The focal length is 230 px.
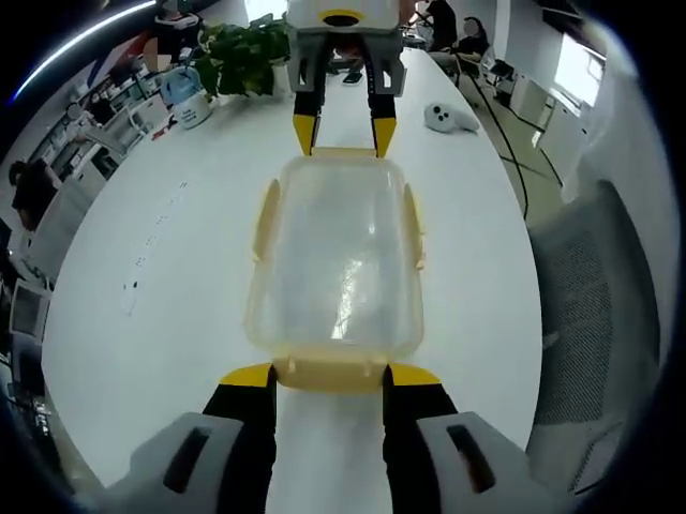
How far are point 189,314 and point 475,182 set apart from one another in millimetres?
454

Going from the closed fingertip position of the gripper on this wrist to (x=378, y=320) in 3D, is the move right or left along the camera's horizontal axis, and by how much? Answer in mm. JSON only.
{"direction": "right", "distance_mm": 35}

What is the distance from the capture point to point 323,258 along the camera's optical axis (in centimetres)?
20.0

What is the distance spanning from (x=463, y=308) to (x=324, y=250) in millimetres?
161

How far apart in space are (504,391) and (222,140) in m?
0.653

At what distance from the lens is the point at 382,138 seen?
181 mm

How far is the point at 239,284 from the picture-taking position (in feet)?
0.805

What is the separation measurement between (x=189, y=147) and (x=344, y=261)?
529 millimetres

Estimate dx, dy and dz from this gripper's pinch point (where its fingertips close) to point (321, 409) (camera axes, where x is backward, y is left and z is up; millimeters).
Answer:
(-54, 14, -91)

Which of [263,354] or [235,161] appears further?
[235,161]

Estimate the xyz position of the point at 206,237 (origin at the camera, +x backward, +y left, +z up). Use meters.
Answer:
(-0.282, 0.188, 0.031)

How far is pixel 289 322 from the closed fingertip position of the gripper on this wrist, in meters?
0.061

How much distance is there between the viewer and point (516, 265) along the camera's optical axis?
0.765ft

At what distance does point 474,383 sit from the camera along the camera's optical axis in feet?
0.576

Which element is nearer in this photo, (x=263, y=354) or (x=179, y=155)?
(x=263, y=354)

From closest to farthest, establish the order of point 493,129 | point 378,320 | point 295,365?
point 295,365, point 378,320, point 493,129

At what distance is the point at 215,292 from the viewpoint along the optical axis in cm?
24.1

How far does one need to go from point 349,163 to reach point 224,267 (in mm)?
191

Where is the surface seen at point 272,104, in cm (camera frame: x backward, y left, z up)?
(-48.2, 17.5, 41.2)

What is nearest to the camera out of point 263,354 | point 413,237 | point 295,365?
point 295,365

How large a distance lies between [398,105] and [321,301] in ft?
1.644

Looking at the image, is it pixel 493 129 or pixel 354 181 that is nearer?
pixel 354 181

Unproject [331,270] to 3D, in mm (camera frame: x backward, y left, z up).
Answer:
(-196, 6, -10)

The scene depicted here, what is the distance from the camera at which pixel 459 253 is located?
0.810 ft

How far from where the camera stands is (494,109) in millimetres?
2119

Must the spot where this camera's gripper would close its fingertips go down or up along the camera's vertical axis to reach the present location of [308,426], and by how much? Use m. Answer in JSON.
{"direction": "down", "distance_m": 0.108}

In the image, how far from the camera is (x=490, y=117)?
196.7cm
